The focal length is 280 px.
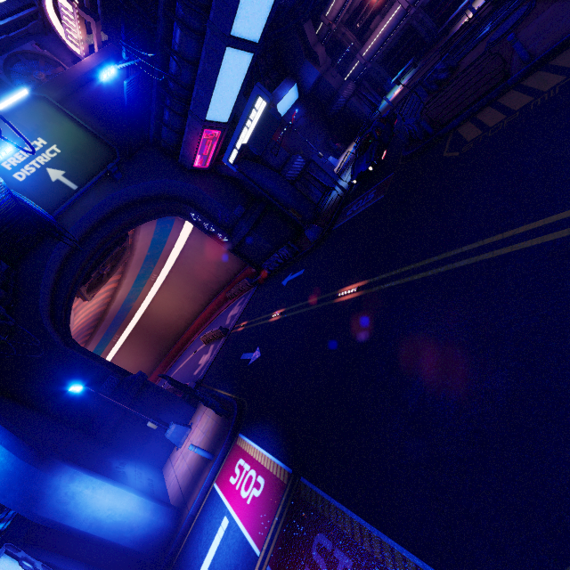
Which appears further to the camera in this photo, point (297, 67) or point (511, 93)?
point (297, 67)

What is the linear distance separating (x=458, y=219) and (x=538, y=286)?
349 centimetres

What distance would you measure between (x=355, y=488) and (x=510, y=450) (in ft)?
9.52

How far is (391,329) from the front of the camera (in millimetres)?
7457

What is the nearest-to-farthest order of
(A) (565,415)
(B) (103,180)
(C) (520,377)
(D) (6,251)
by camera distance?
(A) (565,415), (C) (520,377), (D) (6,251), (B) (103,180)

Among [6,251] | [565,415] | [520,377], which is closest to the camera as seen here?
[565,415]

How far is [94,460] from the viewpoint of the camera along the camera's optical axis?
12.1 m

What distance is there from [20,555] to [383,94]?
3935 cm

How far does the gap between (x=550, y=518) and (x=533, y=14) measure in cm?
1734

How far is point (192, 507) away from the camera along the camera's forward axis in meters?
10.1

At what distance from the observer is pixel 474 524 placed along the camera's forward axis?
3.80m

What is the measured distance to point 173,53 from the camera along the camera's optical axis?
45.6ft

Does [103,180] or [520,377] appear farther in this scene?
[103,180]

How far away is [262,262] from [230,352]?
8.73m

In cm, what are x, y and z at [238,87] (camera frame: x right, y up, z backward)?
(-245, 1034, -1495)

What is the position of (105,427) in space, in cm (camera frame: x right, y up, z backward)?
(-931, -742, -1479)

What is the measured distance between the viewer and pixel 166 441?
16125 millimetres

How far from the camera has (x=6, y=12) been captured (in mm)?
18438

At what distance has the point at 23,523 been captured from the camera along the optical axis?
920cm

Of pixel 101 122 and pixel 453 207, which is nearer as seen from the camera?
pixel 453 207

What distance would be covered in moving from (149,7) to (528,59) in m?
14.6

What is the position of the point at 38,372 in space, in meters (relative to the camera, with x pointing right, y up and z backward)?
(-12.65, -4.51, -14.64)

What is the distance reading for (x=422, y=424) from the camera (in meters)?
5.22
